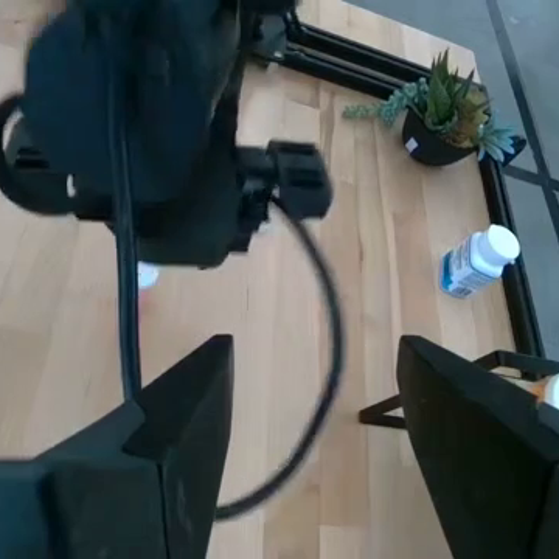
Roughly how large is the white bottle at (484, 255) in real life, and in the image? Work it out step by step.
Actual span ≈ 9.1 cm
Endpoints: (443, 286), (513, 235)
Span in pixels = √((513 - 443)² + (286 - 235)²) = 87 px
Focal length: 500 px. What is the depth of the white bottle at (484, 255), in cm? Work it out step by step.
Depth = focal length × actual span / span in pixels = 500 × 9.1 / 87 = 52.3 cm
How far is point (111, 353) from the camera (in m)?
0.41
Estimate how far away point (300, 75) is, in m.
0.66
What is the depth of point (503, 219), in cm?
63.7
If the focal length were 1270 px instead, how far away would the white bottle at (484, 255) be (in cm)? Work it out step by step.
Depth = focal length × actual span / span in pixels = 1270 × 9.1 / 87 = 132.8 cm
